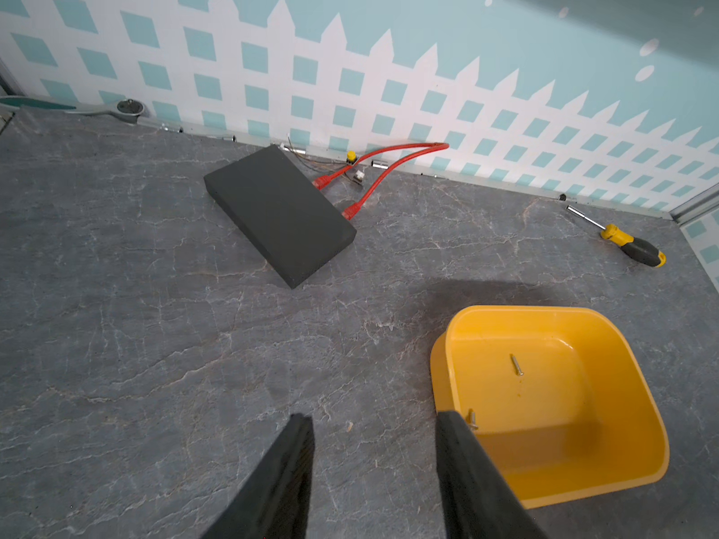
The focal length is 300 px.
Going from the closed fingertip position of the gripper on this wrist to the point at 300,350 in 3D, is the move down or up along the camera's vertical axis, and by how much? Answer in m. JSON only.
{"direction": "down", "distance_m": 0.030}

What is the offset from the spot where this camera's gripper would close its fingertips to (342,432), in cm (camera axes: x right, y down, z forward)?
(-1.9, 9.9, 19.8)

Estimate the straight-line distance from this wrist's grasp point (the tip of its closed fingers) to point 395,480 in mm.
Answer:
238

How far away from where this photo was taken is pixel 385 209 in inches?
16.90

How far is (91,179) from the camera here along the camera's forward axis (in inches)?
13.44

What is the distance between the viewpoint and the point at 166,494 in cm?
24.7

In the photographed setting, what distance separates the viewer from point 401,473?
292 millimetres

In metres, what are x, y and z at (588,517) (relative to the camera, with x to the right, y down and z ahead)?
(0.244, 0.247, 0.317)

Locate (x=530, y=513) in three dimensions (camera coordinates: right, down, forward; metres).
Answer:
(0.174, 0.232, 0.305)

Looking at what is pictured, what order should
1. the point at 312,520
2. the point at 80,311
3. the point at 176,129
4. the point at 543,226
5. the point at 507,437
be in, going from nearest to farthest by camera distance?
1. the point at 312,520
2. the point at 80,311
3. the point at 507,437
4. the point at 176,129
5. the point at 543,226

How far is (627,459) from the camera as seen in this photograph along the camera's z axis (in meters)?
0.32

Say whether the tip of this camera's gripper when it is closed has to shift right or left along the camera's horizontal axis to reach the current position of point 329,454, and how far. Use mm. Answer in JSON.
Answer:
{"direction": "left", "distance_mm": 30}

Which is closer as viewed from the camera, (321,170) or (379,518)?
(379,518)

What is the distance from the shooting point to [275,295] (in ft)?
1.10

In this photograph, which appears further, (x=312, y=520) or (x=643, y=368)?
(x=643, y=368)

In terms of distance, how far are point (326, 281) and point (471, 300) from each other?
0.636ft

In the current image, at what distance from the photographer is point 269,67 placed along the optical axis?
1.226 feet

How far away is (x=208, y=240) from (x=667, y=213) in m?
0.94

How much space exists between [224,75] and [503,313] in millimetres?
434

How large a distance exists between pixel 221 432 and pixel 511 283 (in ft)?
1.28

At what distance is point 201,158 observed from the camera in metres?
0.39

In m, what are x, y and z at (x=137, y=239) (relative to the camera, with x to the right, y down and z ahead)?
(-0.233, -0.031, 0.326)

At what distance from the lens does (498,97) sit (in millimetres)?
419

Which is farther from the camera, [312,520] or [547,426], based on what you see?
[547,426]

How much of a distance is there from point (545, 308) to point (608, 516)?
217 mm

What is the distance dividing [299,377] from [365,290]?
118mm

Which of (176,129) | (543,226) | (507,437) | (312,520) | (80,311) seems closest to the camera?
(312,520)
